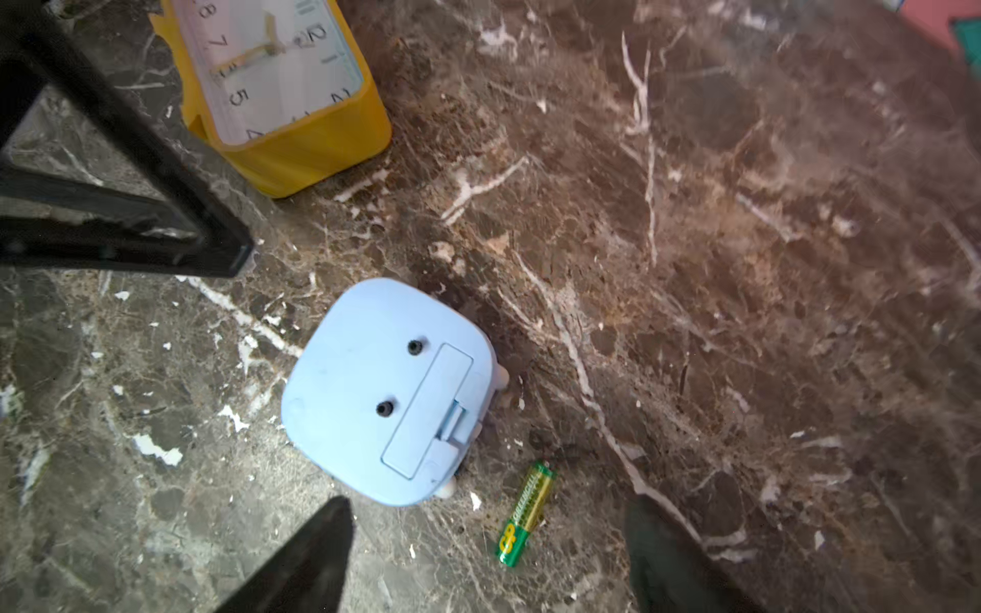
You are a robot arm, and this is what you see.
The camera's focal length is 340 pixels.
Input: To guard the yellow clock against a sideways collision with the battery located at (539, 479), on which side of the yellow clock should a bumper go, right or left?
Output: right
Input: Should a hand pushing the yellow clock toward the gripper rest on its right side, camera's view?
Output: no
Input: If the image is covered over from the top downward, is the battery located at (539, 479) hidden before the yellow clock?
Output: no
